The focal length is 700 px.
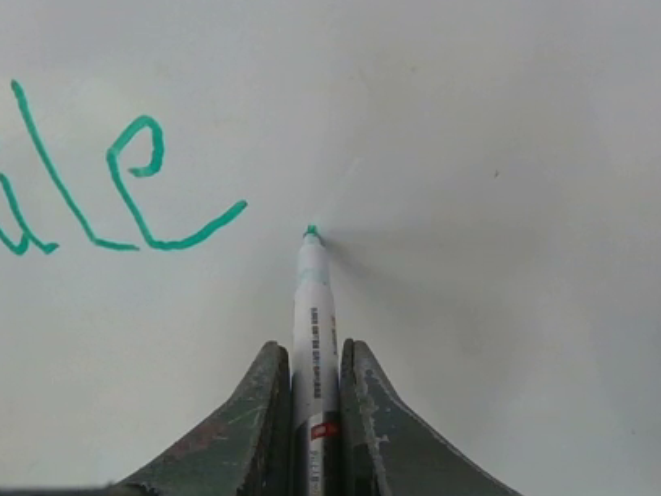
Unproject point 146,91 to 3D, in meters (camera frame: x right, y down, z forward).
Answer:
(-0.048, -0.041, 0.185)

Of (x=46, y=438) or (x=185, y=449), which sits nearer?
(x=185, y=449)

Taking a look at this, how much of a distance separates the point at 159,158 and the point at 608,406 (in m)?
0.15

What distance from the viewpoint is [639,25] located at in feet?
0.50

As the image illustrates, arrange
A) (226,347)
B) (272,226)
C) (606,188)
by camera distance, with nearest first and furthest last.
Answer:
(606,188)
(272,226)
(226,347)

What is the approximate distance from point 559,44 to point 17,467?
10.16 inches

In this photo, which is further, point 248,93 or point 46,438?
point 46,438

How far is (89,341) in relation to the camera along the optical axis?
23.9 centimetres

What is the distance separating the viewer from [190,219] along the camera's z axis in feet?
0.67

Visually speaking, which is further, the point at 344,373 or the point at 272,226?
the point at 272,226

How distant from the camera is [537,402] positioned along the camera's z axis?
0.705ft

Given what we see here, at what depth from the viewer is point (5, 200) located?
0.21 meters

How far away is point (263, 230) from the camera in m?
0.20

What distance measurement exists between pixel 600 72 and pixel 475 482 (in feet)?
0.37

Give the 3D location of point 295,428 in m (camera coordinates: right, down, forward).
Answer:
(-0.006, 0.030, 0.115)

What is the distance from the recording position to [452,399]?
221mm

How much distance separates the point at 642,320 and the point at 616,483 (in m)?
0.07

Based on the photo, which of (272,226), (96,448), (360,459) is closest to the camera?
(360,459)

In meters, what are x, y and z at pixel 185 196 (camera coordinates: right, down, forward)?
(-0.041, -0.014, 0.200)

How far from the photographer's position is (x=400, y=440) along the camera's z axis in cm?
9.2

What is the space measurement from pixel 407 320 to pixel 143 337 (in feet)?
0.29

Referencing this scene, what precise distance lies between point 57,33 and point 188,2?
0.124ft

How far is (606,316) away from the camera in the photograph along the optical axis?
7.61 inches
